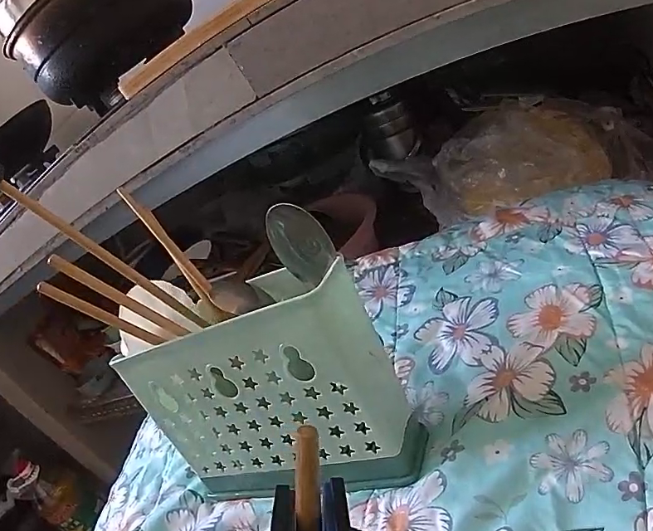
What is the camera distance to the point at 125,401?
3.147 feet

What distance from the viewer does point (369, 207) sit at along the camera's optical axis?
0.790 metres

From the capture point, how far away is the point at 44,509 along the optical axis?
105.8 centimetres

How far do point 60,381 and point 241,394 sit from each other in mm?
1002

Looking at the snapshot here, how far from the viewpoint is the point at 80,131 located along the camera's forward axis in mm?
1180

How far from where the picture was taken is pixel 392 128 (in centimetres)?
85.6

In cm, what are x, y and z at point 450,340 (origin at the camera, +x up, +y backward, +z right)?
(-5.6, -38.5, 9.6)

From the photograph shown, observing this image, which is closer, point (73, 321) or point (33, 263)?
point (33, 263)

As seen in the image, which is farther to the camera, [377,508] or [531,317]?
[531,317]

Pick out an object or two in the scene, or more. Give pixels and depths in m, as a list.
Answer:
- green utensil basket [278,401]: 0.307 m

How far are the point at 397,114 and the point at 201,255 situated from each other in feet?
1.444

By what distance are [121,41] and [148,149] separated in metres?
0.272

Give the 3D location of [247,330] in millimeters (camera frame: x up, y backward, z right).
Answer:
(-37, -287, -45)

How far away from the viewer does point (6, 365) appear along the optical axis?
1.000m

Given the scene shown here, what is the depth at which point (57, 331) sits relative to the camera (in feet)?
3.682

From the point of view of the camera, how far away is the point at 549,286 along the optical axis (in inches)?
14.47

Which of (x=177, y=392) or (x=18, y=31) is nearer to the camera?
(x=177, y=392)

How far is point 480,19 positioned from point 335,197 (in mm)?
552
